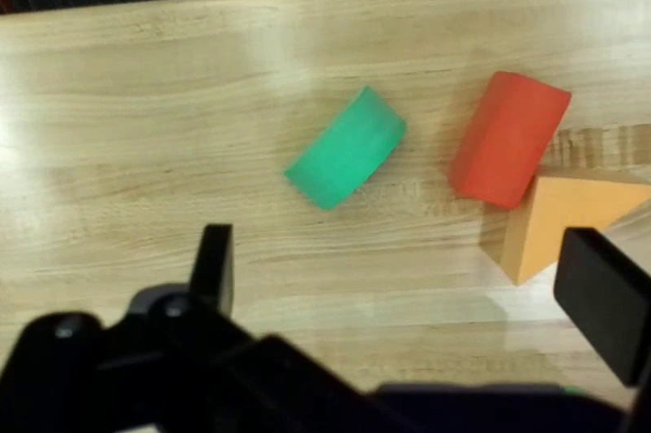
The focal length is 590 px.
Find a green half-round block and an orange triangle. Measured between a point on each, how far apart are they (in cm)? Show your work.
Green half-round block: pixel (347, 147), depth ≈ 35.4 cm
Orange triangle: pixel (567, 214), depth ≈ 35.7 cm
Gap across the image ≈ 13.9 cm
Depth gap = 35.7 - 35.4 = 0.3 cm
Total distance = sqrt(gap across the image^2 + depth gap^2) = sqrt(13.9^2 + 0.3^2) = 13.9 cm
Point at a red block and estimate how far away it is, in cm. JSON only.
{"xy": [510, 141], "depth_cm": 34.8}
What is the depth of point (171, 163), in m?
0.40
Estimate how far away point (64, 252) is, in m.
0.42
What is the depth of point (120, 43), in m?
0.38
